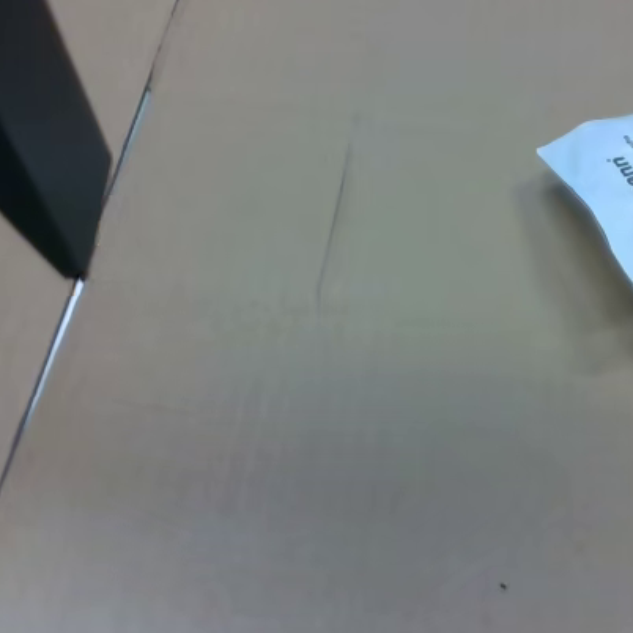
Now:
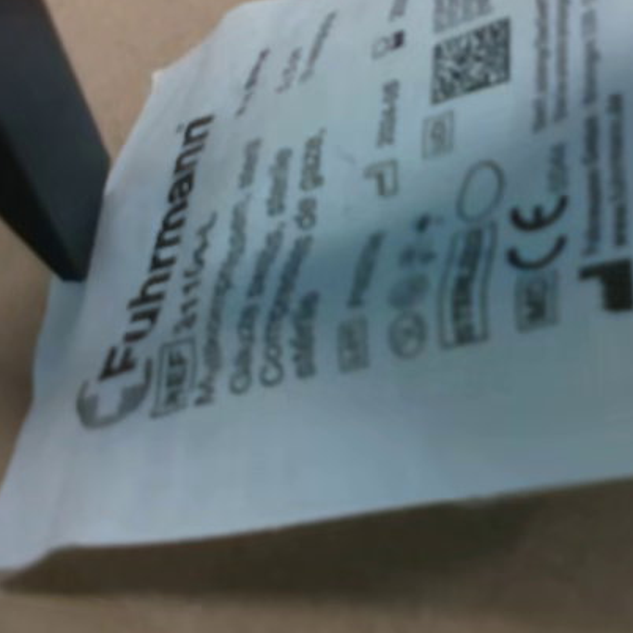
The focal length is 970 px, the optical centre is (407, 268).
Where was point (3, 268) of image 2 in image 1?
[543, 243]
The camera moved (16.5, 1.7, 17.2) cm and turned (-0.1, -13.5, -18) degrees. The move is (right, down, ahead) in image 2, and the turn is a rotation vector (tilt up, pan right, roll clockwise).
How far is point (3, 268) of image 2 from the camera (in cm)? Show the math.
Same point in image 1: (543, 243)
Lens distortion: small
With the camera's turn undone = (543, 243) rotated by (0.1, 13.5, 18) degrees = (786, 323)
Parallax in x = 786 − 3 = 783 px
Pixels from centre = 786 − 407 = 379 px
Depth = (focal length × move right − pixels from centre × move ahead) / parallax = (970 × 16.5 − 379 × 17.2) / 783 = (16005 − 6518.8) / 783 = 9486.2 / 783 = 12.1 cm
